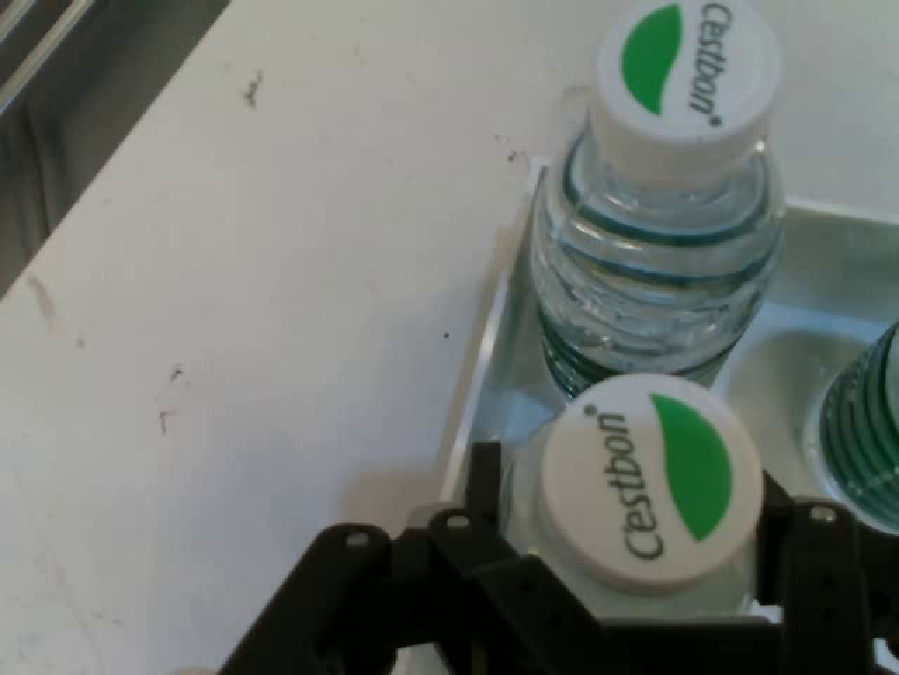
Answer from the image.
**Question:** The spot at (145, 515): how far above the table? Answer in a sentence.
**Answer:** It's 0 mm up.

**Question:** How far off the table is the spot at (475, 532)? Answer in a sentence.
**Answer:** It's 186 mm up.

